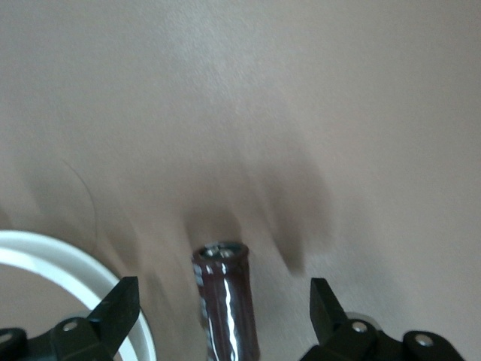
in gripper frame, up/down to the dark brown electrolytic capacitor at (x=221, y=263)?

0.026 m up

